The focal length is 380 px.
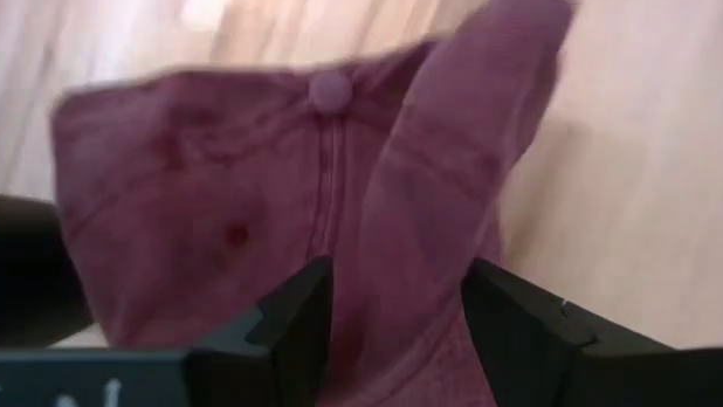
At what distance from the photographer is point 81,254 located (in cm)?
11.8

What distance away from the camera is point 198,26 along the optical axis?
0.175m

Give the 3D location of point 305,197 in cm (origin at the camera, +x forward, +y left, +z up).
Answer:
(14.4, 2.1, 0.2)

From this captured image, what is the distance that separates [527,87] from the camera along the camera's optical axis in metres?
0.095

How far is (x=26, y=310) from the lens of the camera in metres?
0.135

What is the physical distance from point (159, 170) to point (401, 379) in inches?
4.15

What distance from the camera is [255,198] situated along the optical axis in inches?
5.57

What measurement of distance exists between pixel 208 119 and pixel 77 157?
0.043 m

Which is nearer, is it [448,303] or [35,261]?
[448,303]

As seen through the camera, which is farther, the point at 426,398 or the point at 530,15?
the point at 426,398

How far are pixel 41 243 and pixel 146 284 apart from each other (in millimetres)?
63

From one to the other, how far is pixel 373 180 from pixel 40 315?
0.137m

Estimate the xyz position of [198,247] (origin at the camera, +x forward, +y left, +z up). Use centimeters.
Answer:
(12.8, 5.5, -1.5)

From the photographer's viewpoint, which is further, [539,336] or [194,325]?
[194,325]

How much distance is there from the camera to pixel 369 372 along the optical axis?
0.107m

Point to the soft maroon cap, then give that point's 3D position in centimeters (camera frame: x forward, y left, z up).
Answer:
(291, 193), at (14.4, 2.6, 0.4)

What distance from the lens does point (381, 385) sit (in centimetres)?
11.2

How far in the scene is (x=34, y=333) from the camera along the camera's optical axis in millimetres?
141
